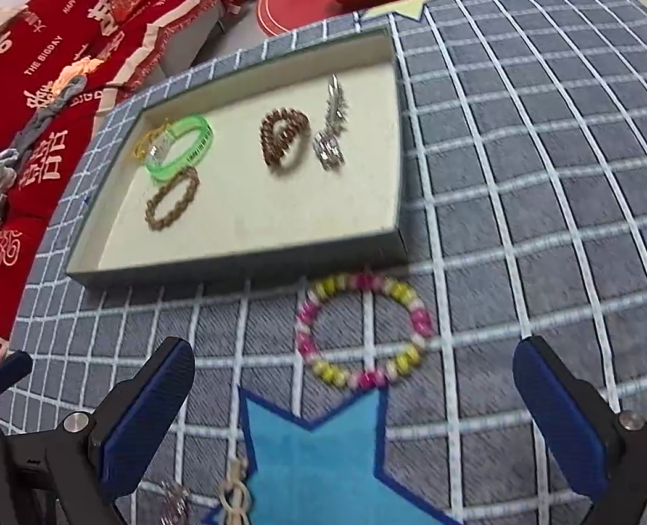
Where in the image can you see the tray? Not visible? Then just say "can't see it".
Answer:
[246, 256]
Judge whether the spot at [561, 81] lies more than 51 cm away from the camera.
Answer:
no
